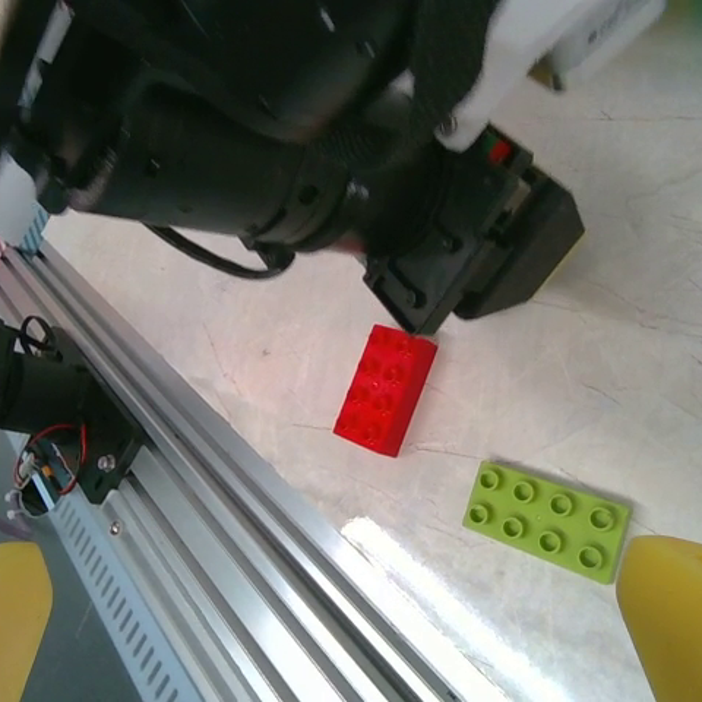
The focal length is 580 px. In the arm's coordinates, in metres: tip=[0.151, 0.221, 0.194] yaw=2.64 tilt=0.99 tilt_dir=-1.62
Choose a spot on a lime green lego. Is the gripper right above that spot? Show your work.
Lime green lego: at (560, 525)
Going straight down, the gripper lands at: (579, 577)
Gap right in the image ~ -0.004 m
Gap up in the image ~ 0.020 m
Image right, in the arm's axes = (cos(yaw), sin(yaw)) = (cos(2.64), sin(2.64)) = (-0.877, 0.481)
Image up, in the arm's axes = (-sin(yaw), cos(yaw)) = (-0.481, -0.877)
Move = gap right * image right + gap up * image up = -0.004 * (-0.877, 0.481) + 0.020 * (-0.481, -0.877) = (-0.006, -0.019) m
Target = tip + move = (0.151, 0.221) + (-0.006, -0.019) = (0.145, 0.202) m
Distance to move = sqrt((-0.006)**2 + (-0.019)**2) = 0.01992 m
Lined up (within 0.02 m)? 0.01992 < 0.02, so yes
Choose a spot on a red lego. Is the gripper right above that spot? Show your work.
Red lego: at (395, 361)
Going straight down, the gripper lands at: (579, 577)
Gap right in the image ~ -0.071 m
Gap up in the image ~ 0.106 m
Image right, in the arm's axes = (cos(yaw), sin(yaw)) = (cos(2.64), sin(2.64)) = (-0.877, 0.481)
Image up, in the arm's axes = (-sin(yaw), cos(yaw)) = (-0.481, -0.877)
Move = gap right * image right + gap up * image up = -0.071 * (-0.877, 0.481) + 0.106 * (-0.481, -0.877) = (0.011, -0.127) m
Target = tip + move = (0.151, 0.221) + (0.011, -0.127) = (0.162, 0.094) m
Distance to move = sqrt(0.011**2 + (-0.127)**2) = 0.127 m
Lined up (within 0.02 m)? 0.127 >= 0.02, so no
